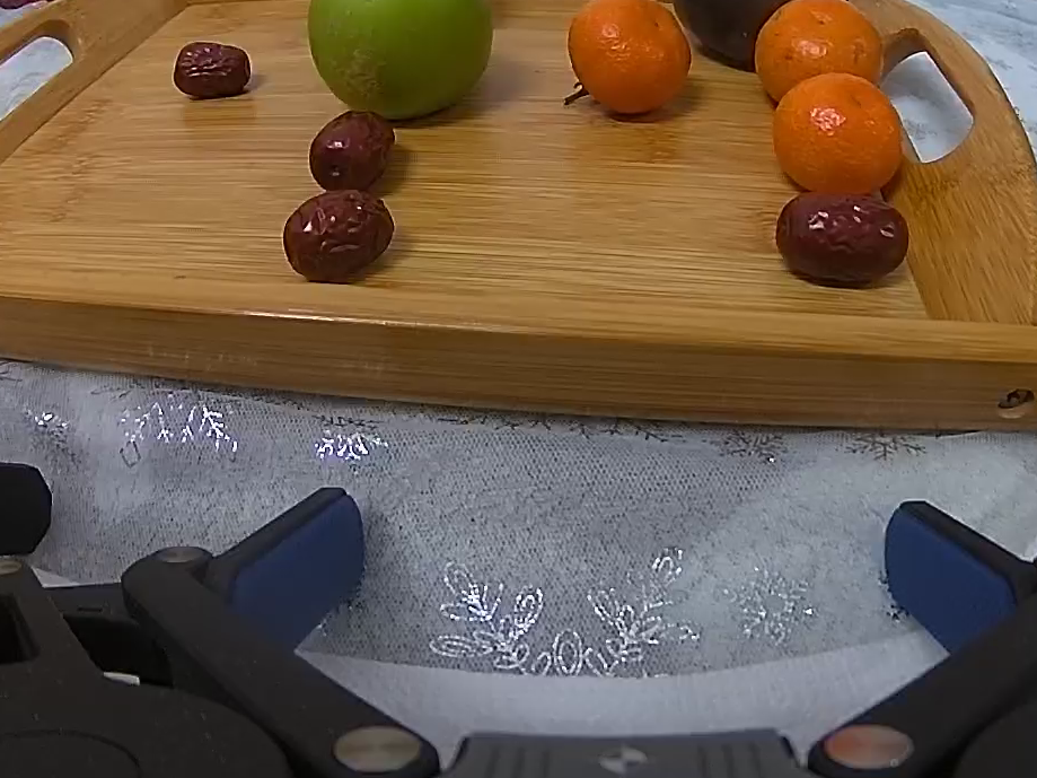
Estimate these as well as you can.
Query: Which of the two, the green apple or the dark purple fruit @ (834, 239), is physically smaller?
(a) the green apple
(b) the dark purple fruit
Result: b
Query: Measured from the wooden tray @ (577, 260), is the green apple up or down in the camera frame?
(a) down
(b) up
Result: b
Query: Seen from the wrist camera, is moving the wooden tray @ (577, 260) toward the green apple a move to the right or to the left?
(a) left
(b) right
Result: a
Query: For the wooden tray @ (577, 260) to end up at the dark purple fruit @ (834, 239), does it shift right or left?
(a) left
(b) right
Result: b
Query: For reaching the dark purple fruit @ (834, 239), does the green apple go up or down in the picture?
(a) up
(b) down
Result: b
